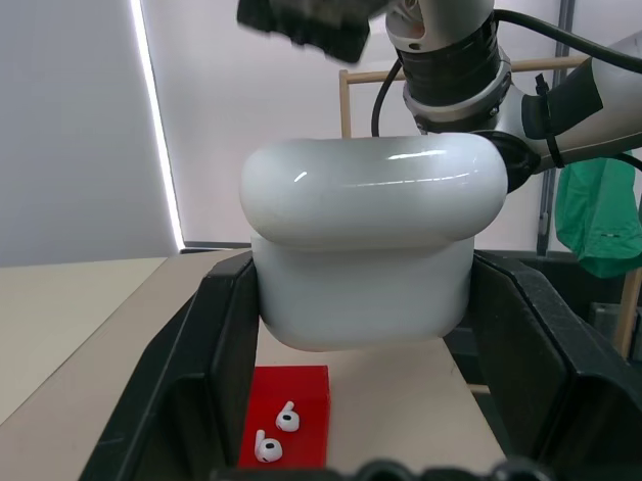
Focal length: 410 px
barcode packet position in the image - no barcode packet visible
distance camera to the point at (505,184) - 78 millimetres
